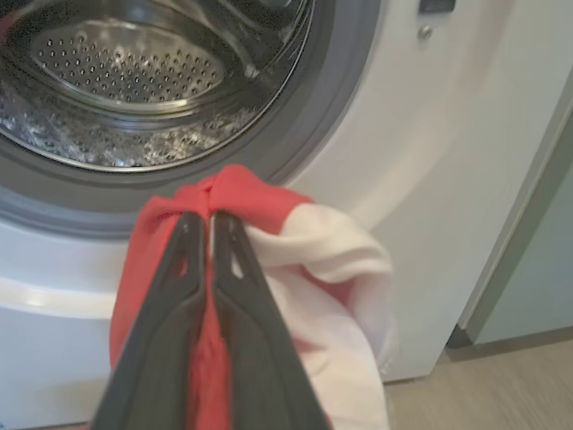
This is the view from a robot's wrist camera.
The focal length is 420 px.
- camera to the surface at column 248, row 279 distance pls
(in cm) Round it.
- It's 8 centimetres away.
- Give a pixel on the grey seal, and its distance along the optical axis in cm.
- column 345, row 91, 29 centimetres
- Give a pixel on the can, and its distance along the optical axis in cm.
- I can't spot any can.
